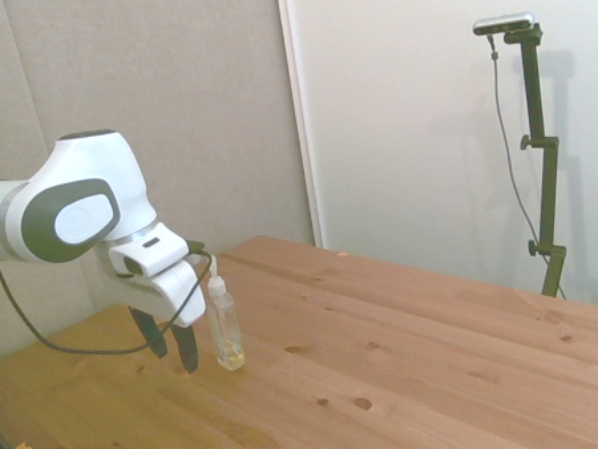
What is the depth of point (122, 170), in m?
0.64
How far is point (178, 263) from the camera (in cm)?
65.9
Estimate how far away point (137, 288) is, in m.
0.70
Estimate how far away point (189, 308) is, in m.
0.65
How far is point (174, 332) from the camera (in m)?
0.70
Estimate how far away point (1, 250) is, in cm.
58.2
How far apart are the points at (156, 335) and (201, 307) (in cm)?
15.9
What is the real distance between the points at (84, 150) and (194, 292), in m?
0.21
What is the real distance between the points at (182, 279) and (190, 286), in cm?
1.4
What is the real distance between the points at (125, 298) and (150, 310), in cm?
6.3
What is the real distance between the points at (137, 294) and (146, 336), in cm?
9.6
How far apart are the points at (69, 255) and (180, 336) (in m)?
0.19
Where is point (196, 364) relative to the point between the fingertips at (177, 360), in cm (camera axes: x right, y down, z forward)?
3.5, -0.6, -3.2
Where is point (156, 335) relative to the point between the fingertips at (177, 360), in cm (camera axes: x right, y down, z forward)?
-3.6, -3.1, 1.7
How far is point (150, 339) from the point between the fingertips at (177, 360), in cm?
5.1
